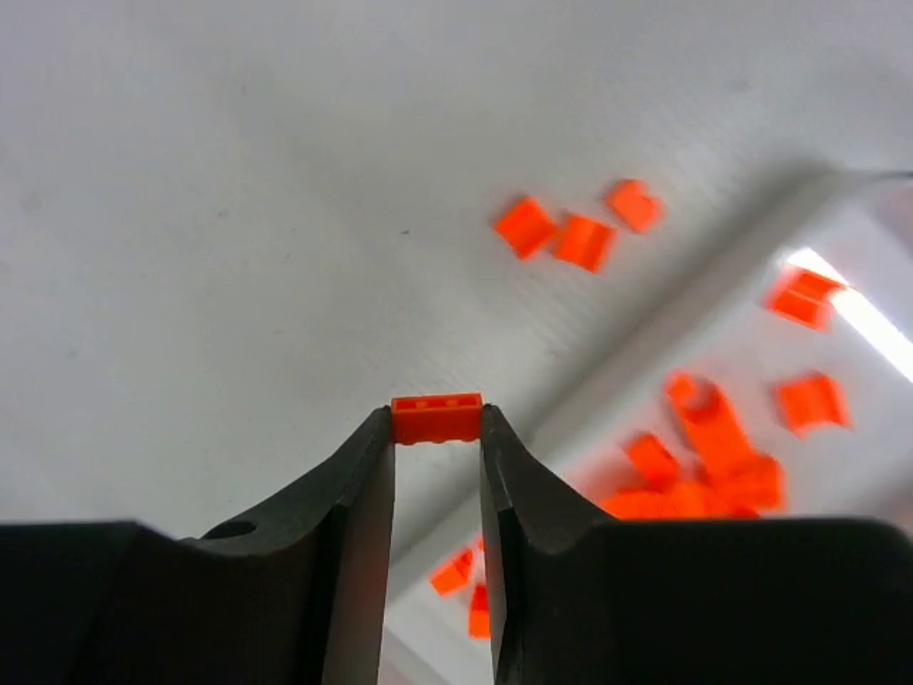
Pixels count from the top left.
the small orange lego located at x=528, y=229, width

1.6 cm

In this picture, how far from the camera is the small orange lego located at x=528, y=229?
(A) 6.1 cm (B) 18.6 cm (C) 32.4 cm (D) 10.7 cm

B

